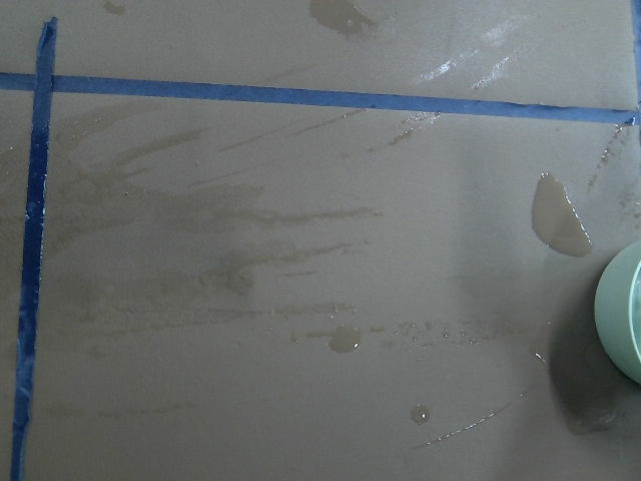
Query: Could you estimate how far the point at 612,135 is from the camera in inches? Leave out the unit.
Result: 12.7
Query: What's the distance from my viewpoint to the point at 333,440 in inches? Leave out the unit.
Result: 11.0
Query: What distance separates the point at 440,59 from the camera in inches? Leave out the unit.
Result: 12.2
